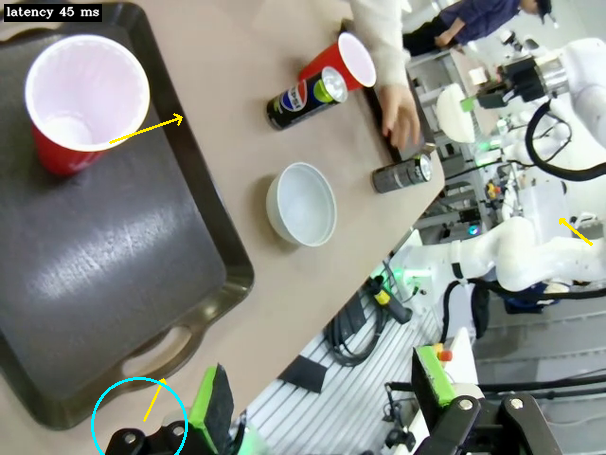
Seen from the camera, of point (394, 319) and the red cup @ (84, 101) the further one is point (394, 319).
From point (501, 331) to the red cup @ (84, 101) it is 3615 mm.
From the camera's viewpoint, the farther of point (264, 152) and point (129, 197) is point (264, 152).
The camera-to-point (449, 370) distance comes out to 1015 mm.
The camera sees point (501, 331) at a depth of 2890 mm.
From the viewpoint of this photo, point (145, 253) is 337 mm away.
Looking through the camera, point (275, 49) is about 534 mm away.
